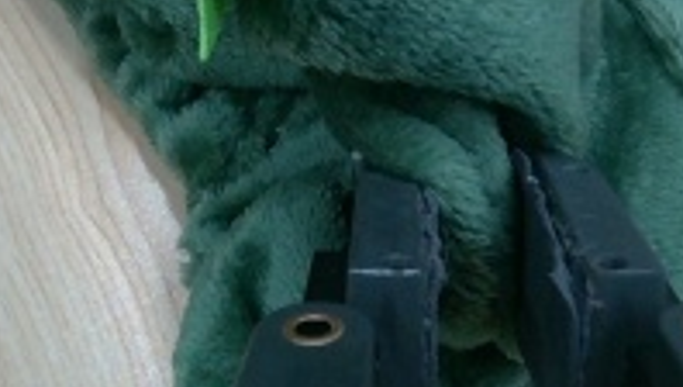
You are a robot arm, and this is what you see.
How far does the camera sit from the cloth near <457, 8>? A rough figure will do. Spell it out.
eighty-six millimetres
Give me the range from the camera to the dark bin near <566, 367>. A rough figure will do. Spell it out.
dark bin not visible
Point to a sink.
not in frame
